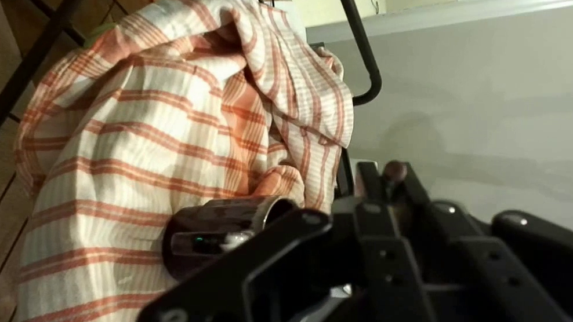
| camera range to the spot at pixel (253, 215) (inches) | 11.6 |
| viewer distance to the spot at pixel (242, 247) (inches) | 4.3 |
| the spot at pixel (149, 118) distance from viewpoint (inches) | 11.5 |
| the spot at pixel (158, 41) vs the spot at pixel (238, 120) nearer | spot at pixel (158, 41) |
